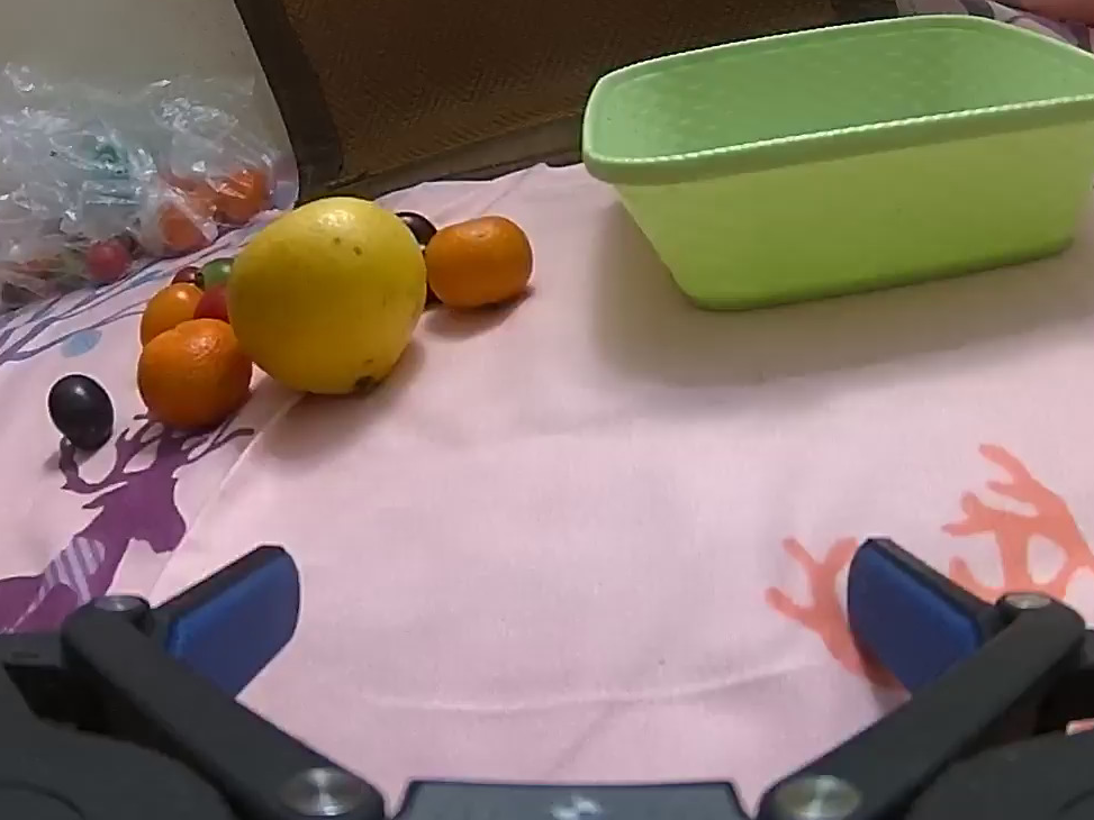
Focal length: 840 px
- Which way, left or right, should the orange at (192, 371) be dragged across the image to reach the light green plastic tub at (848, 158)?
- right
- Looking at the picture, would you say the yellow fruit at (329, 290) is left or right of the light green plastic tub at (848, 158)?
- left
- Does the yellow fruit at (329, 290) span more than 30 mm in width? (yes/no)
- yes
